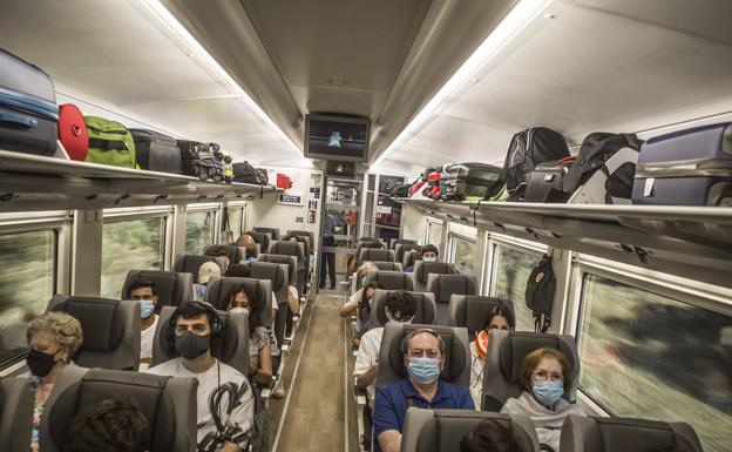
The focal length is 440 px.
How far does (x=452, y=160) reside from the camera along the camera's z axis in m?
7.00

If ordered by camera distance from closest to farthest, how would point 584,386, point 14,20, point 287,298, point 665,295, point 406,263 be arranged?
point 14,20 → point 665,295 → point 584,386 → point 287,298 → point 406,263

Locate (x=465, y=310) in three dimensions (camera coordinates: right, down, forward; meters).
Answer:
(0.86, 0.73, 3.79)

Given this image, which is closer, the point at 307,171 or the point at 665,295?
the point at 665,295

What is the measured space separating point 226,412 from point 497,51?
2.49 meters

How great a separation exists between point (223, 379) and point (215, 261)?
2879 millimetres

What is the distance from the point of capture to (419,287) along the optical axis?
19.4ft

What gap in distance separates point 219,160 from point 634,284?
13.3 feet

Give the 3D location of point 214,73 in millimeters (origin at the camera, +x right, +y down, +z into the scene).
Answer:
(-1179, -1184, 3400)

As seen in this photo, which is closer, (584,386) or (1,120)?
(1,120)

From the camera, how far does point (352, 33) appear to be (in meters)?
2.59

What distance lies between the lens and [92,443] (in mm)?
1642

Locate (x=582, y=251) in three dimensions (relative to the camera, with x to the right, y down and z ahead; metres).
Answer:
(1.53, 0.18, 3.09)

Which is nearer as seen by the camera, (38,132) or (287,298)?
(38,132)

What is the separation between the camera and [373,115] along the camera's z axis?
5.40 meters

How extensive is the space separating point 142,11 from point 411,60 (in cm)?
165

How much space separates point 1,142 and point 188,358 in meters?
1.41

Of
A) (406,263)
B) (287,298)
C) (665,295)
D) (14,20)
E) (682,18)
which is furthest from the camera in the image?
(406,263)

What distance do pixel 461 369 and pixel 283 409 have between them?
94.8 inches

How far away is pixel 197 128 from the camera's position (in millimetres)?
5590

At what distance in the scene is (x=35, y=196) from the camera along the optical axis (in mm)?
2832

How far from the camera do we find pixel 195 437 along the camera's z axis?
1905mm

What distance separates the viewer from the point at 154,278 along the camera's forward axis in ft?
13.2
